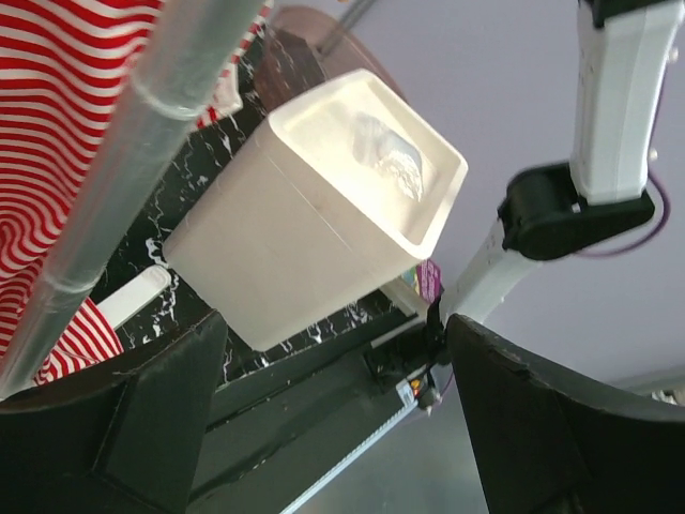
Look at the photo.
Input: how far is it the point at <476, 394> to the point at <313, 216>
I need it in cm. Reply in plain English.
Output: Between the point at <476, 394> and the point at <313, 216>, the distance is 29.7 cm.
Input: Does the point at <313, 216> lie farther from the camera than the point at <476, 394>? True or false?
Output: true
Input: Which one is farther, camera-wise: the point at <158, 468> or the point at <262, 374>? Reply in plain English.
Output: Depth comparison of the point at <158, 468> and the point at <262, 374>: the farther is the point at <262, 374>.
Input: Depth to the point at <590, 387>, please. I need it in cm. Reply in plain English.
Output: Along the camera's viewing axis, the point at <590, 387> is 8.2 cm out.
